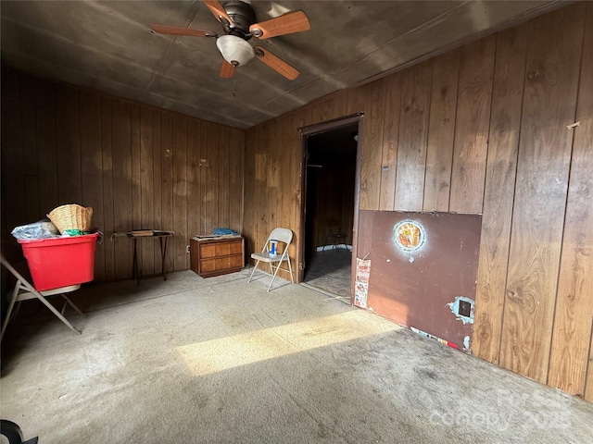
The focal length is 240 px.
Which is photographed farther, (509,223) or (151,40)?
(151,40)

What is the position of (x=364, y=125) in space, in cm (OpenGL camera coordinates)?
(69, 98, -244)

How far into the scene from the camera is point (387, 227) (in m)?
2.27

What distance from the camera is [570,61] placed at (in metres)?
1.40

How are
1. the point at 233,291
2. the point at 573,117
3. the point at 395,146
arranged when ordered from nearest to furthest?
1. the point at 573,117
2. the point at 395,146
3. the point at 233,291

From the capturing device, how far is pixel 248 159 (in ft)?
13.6

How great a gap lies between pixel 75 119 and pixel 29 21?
1.27m

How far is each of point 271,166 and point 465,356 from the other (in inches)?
122

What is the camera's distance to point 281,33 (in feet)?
4.93

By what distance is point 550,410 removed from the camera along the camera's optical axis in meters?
1.30

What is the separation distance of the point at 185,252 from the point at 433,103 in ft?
12.0

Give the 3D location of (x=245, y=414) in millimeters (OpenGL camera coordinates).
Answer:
(-262, -985, -1224)

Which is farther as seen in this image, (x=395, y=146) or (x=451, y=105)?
(x=395, y=146)

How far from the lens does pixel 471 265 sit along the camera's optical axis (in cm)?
178

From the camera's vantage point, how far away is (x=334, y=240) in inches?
249

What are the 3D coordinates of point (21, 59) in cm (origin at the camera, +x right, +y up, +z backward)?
(-256, 151, -223)

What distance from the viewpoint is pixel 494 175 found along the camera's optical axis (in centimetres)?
166

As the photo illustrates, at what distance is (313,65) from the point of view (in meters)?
2.18

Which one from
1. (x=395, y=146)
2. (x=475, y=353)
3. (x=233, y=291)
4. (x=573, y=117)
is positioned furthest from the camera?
(x=233, y=291)

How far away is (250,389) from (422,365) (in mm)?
1151

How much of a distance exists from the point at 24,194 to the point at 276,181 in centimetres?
281

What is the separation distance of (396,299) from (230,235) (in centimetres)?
252
